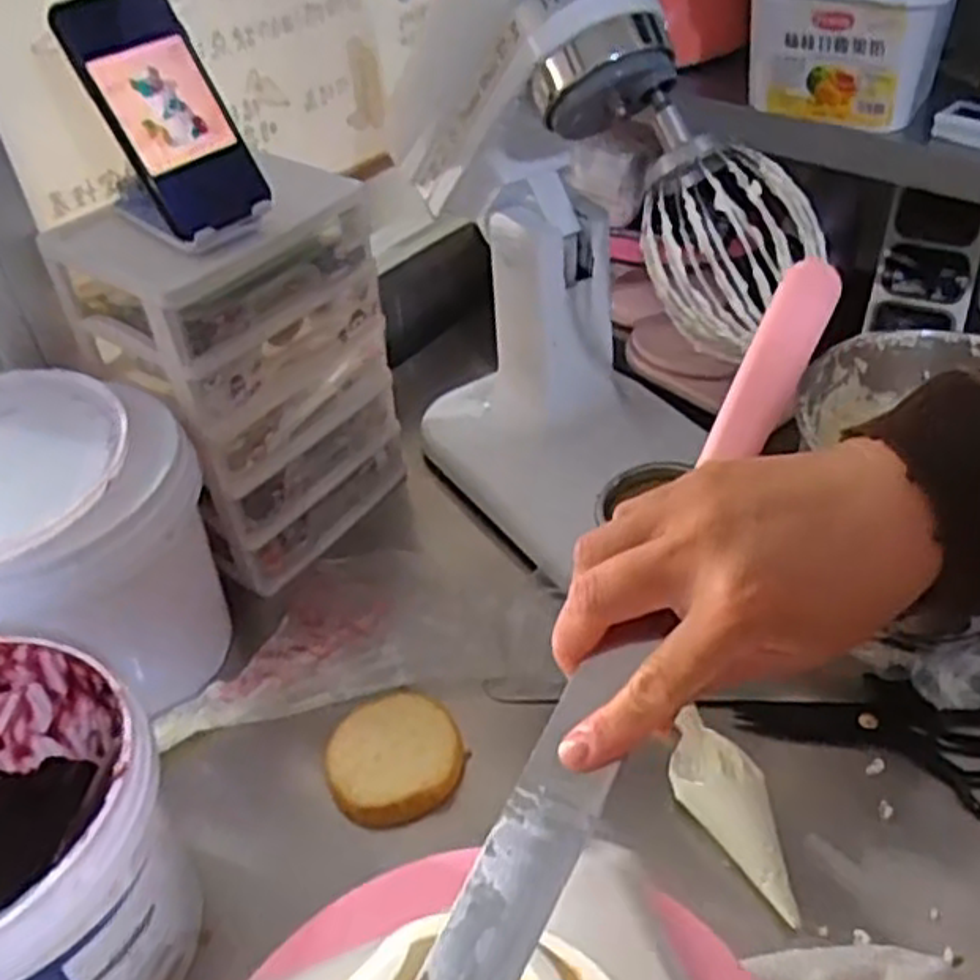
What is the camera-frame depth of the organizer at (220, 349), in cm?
79.8
